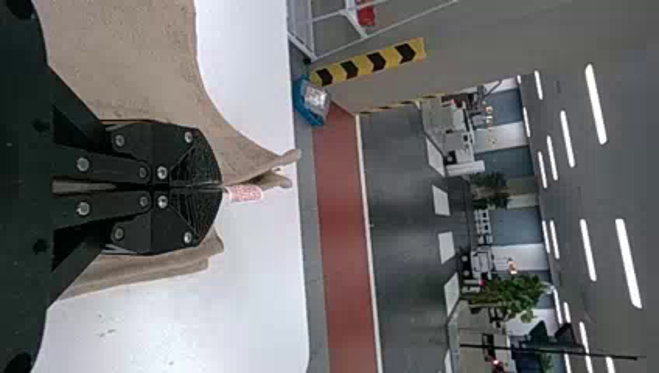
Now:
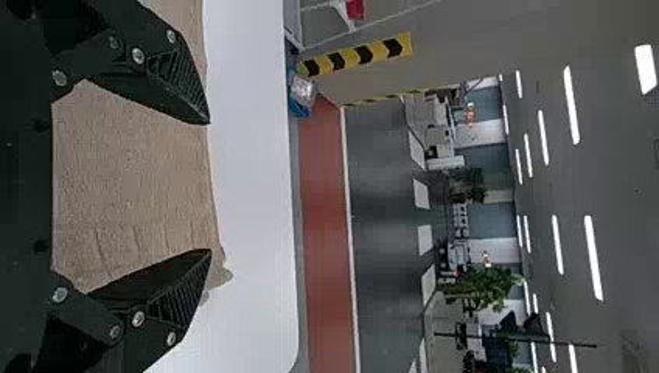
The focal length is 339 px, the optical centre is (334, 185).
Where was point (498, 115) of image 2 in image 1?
[518, 118]
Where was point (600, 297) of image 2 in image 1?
[638, 304]
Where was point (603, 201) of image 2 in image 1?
[636, 203]
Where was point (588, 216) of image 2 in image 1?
[620, 220]
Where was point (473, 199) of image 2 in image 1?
[495, 205]
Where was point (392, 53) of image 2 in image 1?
[405, 59]
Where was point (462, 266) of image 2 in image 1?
[486, 274]
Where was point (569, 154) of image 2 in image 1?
[596, 155]
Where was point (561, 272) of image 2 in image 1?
[594, 279]
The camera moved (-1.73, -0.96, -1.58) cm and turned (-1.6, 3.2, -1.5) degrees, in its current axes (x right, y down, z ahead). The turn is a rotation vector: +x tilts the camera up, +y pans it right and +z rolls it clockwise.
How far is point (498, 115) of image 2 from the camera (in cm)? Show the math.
In image 1: (518, 118)
Lens distortion: small
With the camera's turn undone = (518, 118) rotated by (1.6, -3.2, 1.5) degrees = (497, 115)
Parallax in x = 497 - 498 = -1 px, too small to triangulate
Depth ≈ 1207.2 cm
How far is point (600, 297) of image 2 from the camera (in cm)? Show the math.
In image 1: (638, 304)
Lens distortion: small
With the camera's turn undone = (638, 304) rotated by (1.6, -3.2, 1.5) degrees = (600, 296)
Parallax in y = 296 - 297 = -1 px, too small to triangulate
Depth ≈ 499.3 cm
